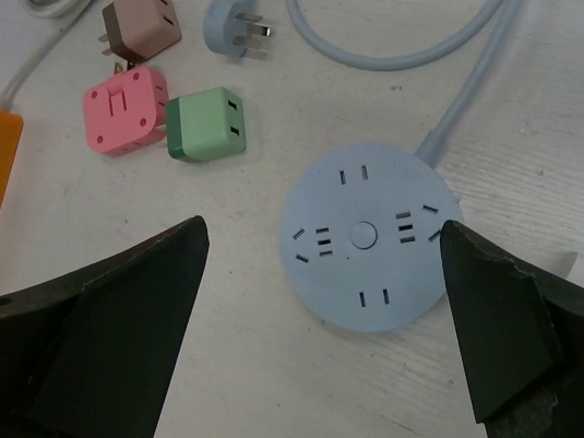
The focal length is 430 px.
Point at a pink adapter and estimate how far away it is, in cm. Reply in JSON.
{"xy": [126, 107], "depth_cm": 31.2}
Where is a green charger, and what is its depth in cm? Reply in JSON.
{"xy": [205, 131], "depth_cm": 27.1}
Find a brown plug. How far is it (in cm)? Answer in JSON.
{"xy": [142, 27], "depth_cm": 30.0}
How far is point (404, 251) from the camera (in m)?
0.220
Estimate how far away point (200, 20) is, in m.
0.317
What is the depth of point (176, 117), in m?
0.279
